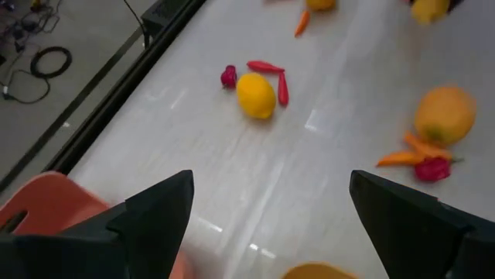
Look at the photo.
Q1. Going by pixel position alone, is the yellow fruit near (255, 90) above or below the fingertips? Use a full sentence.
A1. In the camera image, the yellow fruit near (255, 90) is above the fingertips.

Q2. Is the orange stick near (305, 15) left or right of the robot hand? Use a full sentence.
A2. With the gripper as reference, the orange stick near (305, 15) sits to the right.

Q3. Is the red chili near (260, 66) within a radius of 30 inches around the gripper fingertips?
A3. Yes.

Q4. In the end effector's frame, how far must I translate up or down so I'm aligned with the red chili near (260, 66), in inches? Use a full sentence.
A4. The TCP, moving up or down in the gripper's own frame to center on the red chili near (260, 66), needs to go 1.3 inches up.

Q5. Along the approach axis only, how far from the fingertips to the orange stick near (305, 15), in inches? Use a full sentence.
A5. The approach-axis offset between the TCP and the orange stick near (305, 15) is 14.8 inches.

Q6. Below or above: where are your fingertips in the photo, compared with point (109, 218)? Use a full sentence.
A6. The fingertips appear above point (109, 218) in the photo.

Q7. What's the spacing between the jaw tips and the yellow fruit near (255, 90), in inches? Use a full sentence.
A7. The distance from the fingertips to the yellow fruit near (255, 90) is 9.3 inches.

